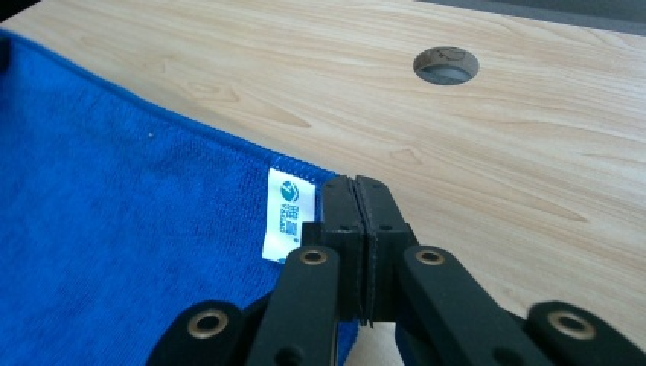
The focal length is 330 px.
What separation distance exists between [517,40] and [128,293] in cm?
33.3

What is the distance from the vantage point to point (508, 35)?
27.2cm

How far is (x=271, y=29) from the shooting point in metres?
0.330

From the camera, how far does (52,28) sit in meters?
0.407

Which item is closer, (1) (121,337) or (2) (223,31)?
(1) (121,337)

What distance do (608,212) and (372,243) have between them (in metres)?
0.171

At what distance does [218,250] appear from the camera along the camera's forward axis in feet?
0.622

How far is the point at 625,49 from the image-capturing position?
0.244 metres

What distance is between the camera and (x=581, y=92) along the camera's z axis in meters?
0.226

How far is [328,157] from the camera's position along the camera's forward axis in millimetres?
226

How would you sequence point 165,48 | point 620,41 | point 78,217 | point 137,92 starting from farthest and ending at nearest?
1. point 165,48
2. point 137,92
3. point 620,41
4. point 78,217

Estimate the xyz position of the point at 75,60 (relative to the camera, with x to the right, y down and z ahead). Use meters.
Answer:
(-0.265, -0.131, 0.352)

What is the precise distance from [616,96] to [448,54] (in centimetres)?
11.6

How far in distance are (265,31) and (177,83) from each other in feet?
0.331

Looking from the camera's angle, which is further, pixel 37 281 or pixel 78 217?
pixel 78 217

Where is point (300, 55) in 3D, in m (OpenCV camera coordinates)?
(-0.019, -0.114, 0.297)

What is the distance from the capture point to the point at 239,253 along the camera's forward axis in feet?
0.608

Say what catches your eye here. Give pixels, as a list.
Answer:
- white label [282,212]
